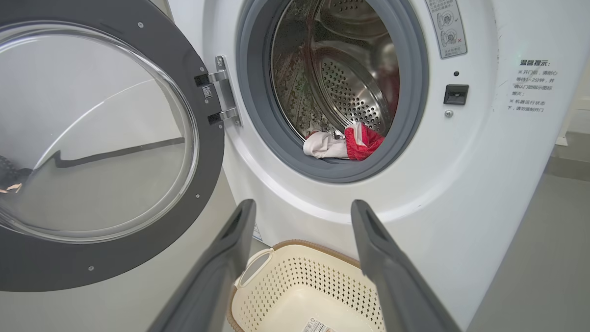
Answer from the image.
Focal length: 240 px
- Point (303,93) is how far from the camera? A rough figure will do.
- It's 78 cm away.
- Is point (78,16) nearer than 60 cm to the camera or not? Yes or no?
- yes
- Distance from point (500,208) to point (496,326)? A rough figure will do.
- Roughly 38 cm in a straight line.
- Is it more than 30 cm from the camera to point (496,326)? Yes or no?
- yes
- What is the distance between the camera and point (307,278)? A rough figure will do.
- It's 59 cm away.
